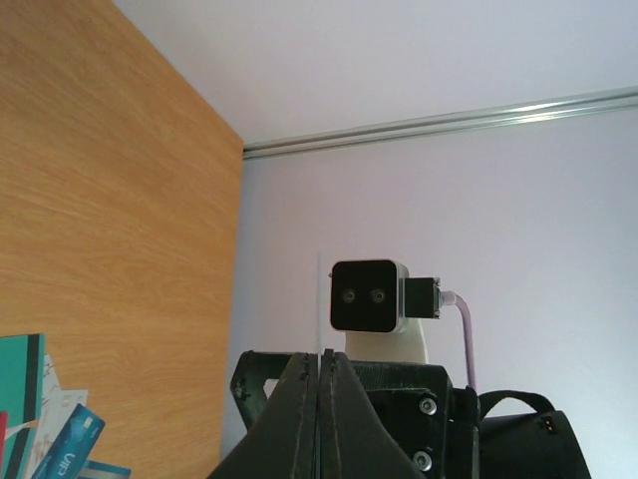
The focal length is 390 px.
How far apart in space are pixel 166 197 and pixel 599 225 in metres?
0.72

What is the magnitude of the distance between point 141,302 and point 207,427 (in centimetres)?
28.0

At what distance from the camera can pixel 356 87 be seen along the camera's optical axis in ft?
2.30

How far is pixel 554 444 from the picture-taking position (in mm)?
210

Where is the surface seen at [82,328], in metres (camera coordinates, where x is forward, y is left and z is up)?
(0.455, 0.275, -0.108)

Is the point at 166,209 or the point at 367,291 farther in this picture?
the point at 166,209

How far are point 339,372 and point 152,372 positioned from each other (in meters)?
0.56

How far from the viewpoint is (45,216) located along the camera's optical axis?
42.2cm

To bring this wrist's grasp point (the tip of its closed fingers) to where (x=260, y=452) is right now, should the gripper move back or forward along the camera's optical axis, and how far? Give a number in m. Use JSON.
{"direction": "back", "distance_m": 0.041}

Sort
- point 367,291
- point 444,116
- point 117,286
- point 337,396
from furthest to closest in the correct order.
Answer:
1. point 444,116
2. point 117,286
3. point 367,291
4. point 337,396

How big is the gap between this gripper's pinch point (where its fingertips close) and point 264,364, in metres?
0.06

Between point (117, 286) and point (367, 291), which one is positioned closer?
point (367, 291)

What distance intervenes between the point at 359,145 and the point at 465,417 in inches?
28.53

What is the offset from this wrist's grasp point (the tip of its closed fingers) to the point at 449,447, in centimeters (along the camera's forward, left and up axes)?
(7.4, -5.8, -5.8)

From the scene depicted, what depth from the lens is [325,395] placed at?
0.07m

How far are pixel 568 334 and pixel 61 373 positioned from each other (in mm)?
724

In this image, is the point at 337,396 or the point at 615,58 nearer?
the point at 337,396

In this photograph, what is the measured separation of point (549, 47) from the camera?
1.955 ft

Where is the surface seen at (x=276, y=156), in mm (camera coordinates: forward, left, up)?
(899, 90, 185)

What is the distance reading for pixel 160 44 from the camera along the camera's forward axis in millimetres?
614

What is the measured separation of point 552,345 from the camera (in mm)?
634

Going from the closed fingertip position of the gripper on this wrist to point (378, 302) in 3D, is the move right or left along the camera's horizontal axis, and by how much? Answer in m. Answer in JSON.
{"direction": "right", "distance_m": 0.032}

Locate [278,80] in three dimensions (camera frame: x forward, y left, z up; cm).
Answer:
(69.1, 6.6, 27.7)

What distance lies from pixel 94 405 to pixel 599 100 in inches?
36.80

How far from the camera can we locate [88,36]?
1.615 feet

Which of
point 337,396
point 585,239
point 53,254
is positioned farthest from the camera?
point 585,239

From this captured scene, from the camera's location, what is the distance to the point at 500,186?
0.73 meters
